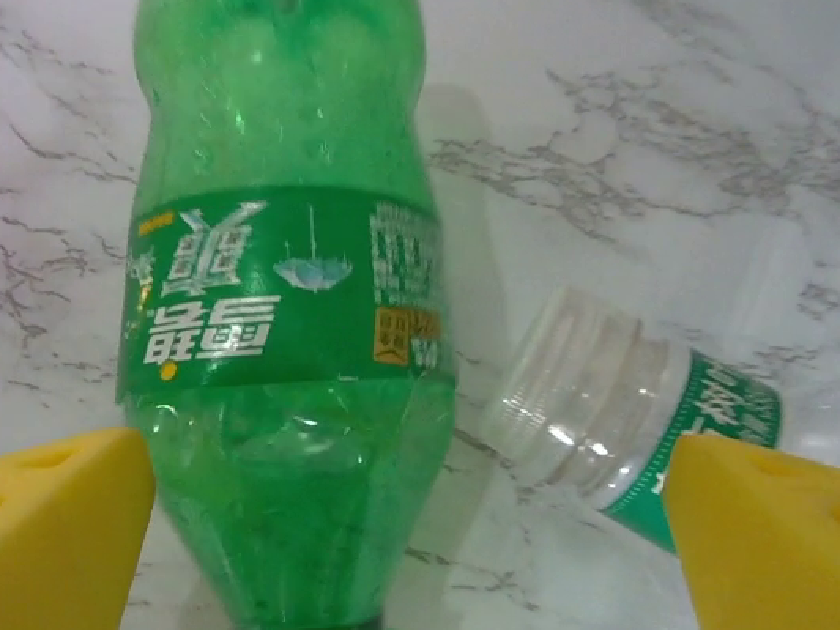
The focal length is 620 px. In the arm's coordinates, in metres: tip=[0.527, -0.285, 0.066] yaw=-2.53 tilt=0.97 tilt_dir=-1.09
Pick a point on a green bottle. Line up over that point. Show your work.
Green bottle: at (287, 355)
Going straight down, the gripper lands at: (409, 465)
Offset right in the image ≈ -0.020 m
Offset up in the image ≈ 0.014 m
Image right, in the arm's axes = (cos(yaw), sin(yaw)) = (cos(-2.53), sin(-2.53)) = (-0.819, -0.574)
Image up, in the arm's axes = (-sin(yaw), cos(yaw)) = (0.574, -0.819)
Move = offset right · image right + offset up · image up = -0.020 · (-0.819, -0.574) + 0.014 · (0.574, -0.819) = (0.024, 0.000) m
Goal = tip + move = (0.527, -0.285) + (0.024, 0.000) = (0.551, -0.285) m
Length of the move = √(0.024² + 0.000²) = 0.024 m
Lined up to begin with (within 0.02 m)? 0.024 ≥ 0.02, so no
